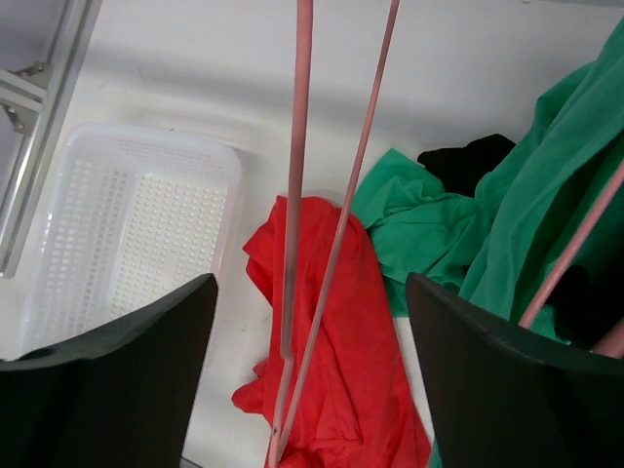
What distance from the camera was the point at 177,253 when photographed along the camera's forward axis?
0.555 metres

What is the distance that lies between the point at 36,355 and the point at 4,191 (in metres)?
0.710

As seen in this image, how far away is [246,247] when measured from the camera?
20.03 inches

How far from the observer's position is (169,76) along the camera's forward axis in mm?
588

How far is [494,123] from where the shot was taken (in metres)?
0.459

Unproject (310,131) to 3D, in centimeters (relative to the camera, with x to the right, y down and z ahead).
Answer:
(-0.4, -14.8, 52.1)

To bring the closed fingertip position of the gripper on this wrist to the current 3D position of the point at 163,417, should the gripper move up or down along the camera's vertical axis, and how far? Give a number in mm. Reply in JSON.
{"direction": "down", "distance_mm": 30}

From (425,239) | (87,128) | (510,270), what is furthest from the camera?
(87,128)

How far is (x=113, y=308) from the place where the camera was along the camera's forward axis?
576 mm

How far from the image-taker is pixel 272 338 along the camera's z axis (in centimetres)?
48.1

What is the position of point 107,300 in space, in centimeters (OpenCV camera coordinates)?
(-31.4, 9.5, 57.8)

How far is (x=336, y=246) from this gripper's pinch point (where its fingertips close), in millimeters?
284

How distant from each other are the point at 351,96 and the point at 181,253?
32.6cm

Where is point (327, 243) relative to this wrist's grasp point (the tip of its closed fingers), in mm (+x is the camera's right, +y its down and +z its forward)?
(18, -13, 295)

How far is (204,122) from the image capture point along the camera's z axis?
565 mm

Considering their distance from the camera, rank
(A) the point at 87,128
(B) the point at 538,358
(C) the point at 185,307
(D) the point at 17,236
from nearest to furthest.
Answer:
1. (B) the point at 538,358
2. (C) the point at 185,307
3. (A) the point at 87,128
4. (D) the point at 17,236

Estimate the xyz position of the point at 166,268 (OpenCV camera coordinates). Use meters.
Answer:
(-0.216, 0.044, 0.557)

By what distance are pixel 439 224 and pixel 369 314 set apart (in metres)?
0.127

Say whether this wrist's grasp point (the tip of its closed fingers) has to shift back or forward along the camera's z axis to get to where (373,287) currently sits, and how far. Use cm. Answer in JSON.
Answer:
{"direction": "forward", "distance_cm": 28.6}

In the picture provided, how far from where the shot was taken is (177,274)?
55.2 centimetres

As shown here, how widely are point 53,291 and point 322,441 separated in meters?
0.406

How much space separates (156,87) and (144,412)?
0.610m

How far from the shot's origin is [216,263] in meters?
0.429

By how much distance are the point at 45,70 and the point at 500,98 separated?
67.4 cm

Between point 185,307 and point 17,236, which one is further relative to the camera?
point 17,236

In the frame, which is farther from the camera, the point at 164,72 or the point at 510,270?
the point at 164,72

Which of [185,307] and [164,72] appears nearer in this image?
[185,307]
